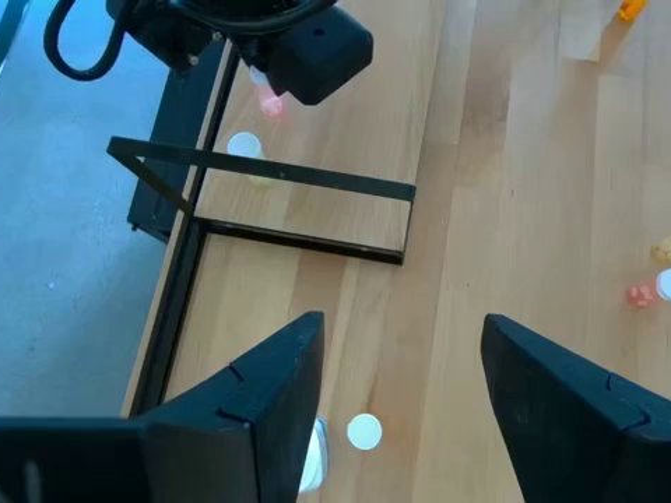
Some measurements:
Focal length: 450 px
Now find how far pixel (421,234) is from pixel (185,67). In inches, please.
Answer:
That's roughly 10.5in.
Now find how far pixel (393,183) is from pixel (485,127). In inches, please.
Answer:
That's roughly 10.1in.
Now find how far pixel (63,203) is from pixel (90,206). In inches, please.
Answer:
That's roughly 3.4in.
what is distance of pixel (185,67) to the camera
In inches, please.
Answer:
It's about 11.3in away.
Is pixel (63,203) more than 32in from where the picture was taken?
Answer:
yes
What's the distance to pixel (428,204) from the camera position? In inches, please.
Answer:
It's 18.3in away.
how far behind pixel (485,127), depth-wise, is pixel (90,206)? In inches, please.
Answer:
I'd say 34.8in.
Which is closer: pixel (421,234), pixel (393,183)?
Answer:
Going with pixel (393,183).
